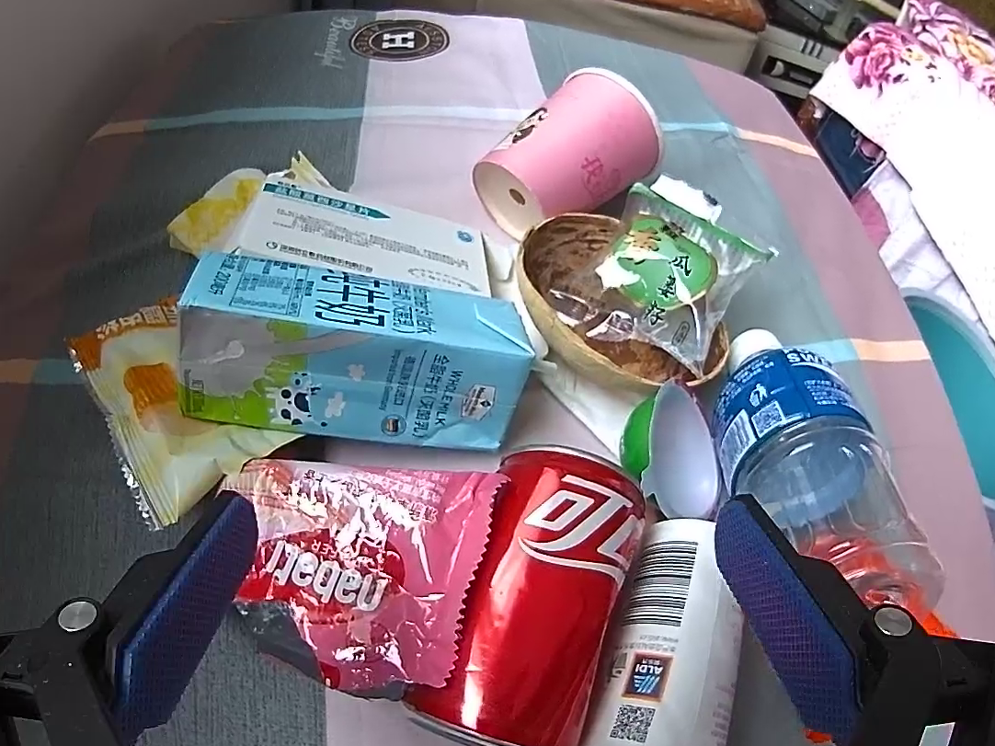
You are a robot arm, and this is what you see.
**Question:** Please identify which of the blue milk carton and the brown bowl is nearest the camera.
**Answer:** the blue milk carton

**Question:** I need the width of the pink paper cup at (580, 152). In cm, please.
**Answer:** approximately 5.4 cm

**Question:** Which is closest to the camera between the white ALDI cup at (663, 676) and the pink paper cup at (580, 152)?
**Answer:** the white ALDI cup

